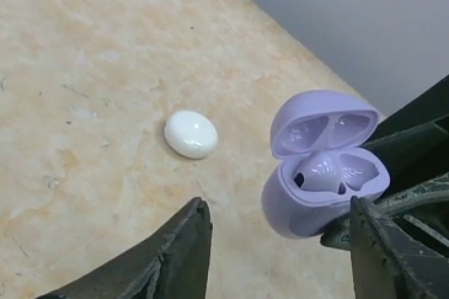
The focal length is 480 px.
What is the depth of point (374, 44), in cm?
71.1
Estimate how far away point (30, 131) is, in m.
0.36
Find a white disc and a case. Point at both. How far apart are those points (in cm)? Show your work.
White disc: at (191, 134), depth ≈ 42.5 cm
Case: at (324, 170), depth ≈ 15.6 cm
Offset across the image ≈ 9.3 cm
Depth offset = 42.5 - 15.6 = 26.9 cm
Distance = sqrt(offset across the image^2 + depth offset^2) = sqrt(9.3^2 + 26.9^2) = 28.5 cm
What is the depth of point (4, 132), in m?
0.35
